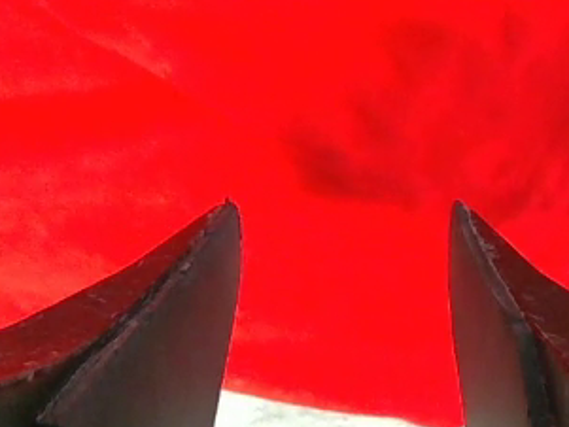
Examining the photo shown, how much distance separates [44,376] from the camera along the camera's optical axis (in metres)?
0.070

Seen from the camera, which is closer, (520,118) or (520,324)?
(520,324)

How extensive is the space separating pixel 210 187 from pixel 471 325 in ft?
0.266

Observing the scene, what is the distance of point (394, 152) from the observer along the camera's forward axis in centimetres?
16.5

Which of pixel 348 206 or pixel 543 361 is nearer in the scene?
pixel 543 361

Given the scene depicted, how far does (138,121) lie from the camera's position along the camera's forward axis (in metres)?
0.169

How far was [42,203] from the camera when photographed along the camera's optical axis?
0.585ft

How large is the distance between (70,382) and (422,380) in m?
0.142

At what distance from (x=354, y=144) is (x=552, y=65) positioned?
0.153 ft

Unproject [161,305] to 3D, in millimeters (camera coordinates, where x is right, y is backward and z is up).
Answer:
(-15, -99, -11)

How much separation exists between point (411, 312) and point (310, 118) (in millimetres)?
59

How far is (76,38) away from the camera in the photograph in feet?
0.529

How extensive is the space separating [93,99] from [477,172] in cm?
8.8

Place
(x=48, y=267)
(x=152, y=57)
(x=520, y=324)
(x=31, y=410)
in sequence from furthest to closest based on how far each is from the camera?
(x=48, y=267) > (x=152, y=57) > (x=520, y=324) > (x=31, y=410)

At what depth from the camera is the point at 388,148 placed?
0.541 ft

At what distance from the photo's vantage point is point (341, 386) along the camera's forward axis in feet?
0.665

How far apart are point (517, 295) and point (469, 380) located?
0.025 metres

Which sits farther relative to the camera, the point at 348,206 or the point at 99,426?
the point at 348,206

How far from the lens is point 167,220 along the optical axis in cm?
17.9

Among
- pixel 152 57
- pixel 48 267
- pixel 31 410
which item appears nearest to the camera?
pixel 31 410

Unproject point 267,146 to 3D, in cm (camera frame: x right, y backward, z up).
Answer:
(-0.4, -16.8, 1.5)

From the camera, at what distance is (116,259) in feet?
0.606

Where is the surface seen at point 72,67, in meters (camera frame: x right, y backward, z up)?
(-0.046, -0.166, 0.032)
